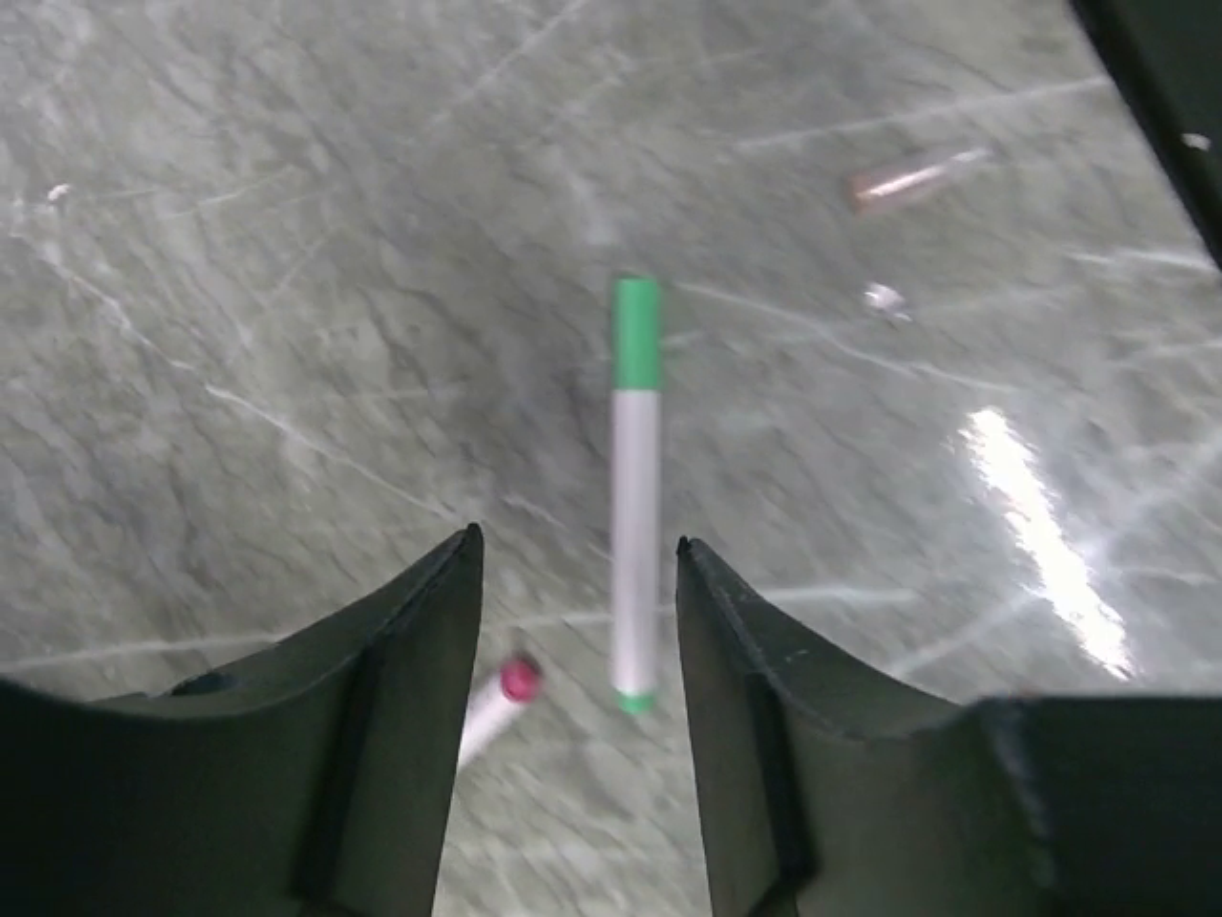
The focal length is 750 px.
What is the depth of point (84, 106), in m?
0.24
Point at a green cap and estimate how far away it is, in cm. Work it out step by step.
Position in the image: (636, 337)
Edge pixels: (636, 277), (636, 388)
Size in the image = 388 − 277 = 111 px
Physical size ≈ 3.1 cm
Depth = focal length × physical size / size in the image = 750 × 3.1 / 111 = 20.9 cm
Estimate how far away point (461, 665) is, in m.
0.13
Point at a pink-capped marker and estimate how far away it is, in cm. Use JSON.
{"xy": [493, 705], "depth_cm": 22.3}
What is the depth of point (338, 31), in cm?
22.2
